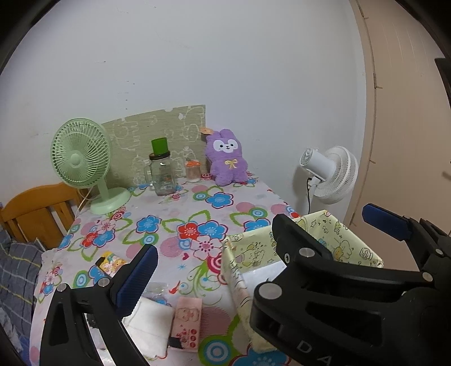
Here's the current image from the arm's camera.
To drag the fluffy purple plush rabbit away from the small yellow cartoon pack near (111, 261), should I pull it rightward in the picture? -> yes
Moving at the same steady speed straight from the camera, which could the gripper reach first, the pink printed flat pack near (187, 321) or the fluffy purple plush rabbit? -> the pink printed flat pack
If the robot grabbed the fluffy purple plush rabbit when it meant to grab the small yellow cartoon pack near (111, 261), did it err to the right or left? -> right
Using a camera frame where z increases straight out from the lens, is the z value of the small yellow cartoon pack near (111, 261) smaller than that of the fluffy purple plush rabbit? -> yes
